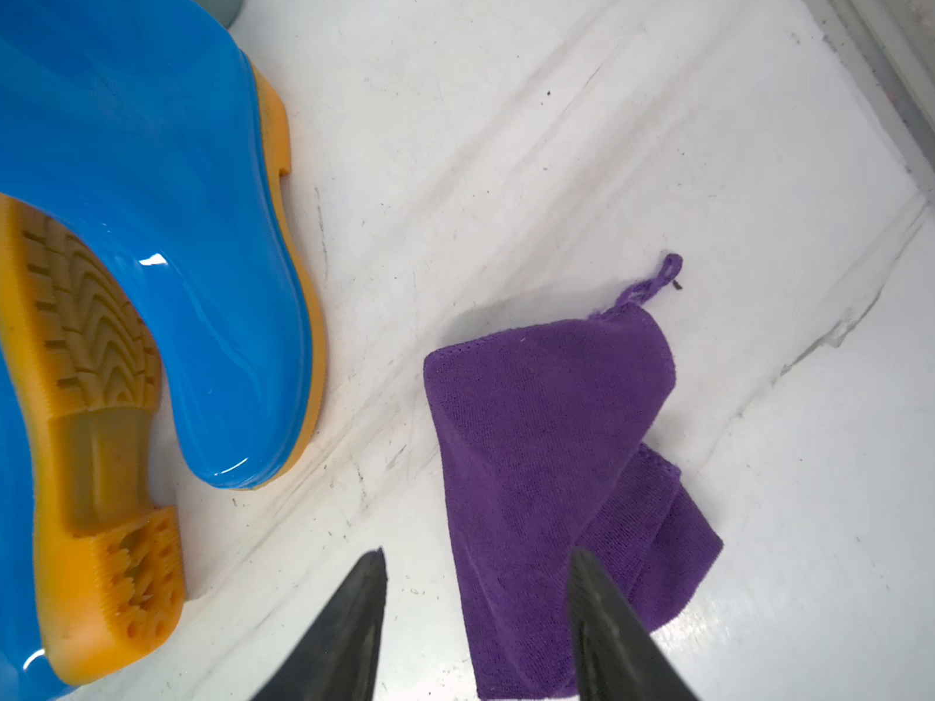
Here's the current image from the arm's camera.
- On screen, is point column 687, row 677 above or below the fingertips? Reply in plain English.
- In the picture, point column 687, row 677 is below the fingertips.
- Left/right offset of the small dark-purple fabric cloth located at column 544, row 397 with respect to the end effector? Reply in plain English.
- It comes to 2.7 cm to the right.
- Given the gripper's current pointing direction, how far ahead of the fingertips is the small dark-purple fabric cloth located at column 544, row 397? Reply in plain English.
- Looks like 7.6 cm.
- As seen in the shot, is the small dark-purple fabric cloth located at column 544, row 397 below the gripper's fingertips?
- No.
